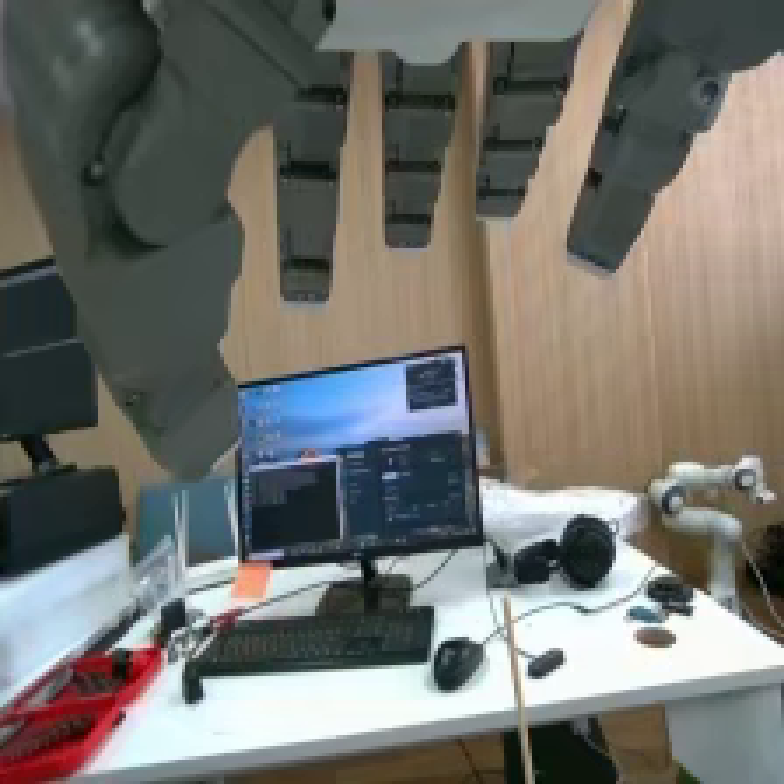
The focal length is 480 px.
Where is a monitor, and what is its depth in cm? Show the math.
Pixel: (372, 460)
Edges: (240, 472), (474, 450)
Span in the image = sqrt((474 - 240)^2 + (472 - 450)^2) = 235 px
Real span: about 52.5 cm
Depth = focal length * real span / span in the image = 480 * 52.5 / 235 = 107.2 cm
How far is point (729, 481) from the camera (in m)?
2.332
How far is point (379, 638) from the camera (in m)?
0.859
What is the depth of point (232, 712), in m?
0.740
